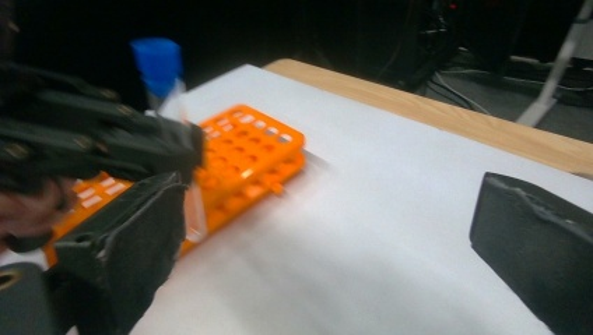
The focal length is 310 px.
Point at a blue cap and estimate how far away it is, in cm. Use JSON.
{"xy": [157, 53], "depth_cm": 12.6}
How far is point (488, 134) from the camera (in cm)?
39.4
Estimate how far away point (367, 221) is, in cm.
28.7
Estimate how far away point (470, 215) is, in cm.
27.8
